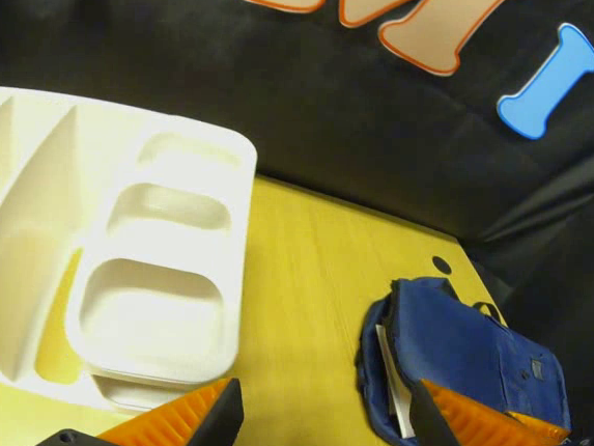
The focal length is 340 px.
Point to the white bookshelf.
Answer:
[85,246]

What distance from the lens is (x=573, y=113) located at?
0.440 meters

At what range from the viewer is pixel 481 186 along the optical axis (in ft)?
1.917

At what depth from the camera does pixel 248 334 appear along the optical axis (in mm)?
354

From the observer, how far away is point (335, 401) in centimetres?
32.3

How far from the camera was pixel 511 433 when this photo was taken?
70 millimetres

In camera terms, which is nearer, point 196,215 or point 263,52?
point 196,215

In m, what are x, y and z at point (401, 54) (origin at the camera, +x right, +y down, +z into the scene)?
(0.131, -0.262, 0.379)

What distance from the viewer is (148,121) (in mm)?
261

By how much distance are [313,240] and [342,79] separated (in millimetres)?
284

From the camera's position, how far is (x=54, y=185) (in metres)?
0.271

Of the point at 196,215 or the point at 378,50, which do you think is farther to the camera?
the point at 378,50

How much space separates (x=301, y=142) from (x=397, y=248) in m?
0.292

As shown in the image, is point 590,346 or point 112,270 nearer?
point 112,270

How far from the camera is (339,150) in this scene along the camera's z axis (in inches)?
20.50

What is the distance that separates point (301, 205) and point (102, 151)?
14.83 inches

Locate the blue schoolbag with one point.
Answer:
(474,355)

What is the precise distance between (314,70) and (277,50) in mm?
59

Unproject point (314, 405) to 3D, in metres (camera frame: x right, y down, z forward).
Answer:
(0.014, 0.225, 0.312)
